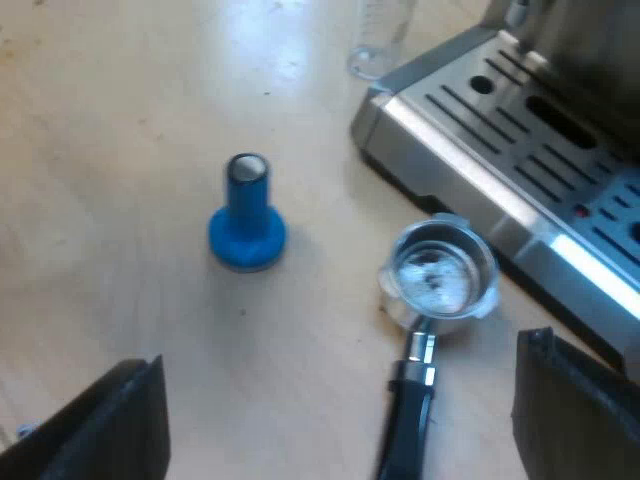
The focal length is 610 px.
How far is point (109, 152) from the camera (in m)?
0.430
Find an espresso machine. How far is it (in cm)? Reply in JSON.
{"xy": [507, 129], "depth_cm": 40.3}
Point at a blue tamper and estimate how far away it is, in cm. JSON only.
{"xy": [247, 232], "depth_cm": 37.2}
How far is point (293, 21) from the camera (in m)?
0.532
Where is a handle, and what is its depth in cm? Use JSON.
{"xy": [405, 435], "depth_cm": 30.9}
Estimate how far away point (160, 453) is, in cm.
10.5
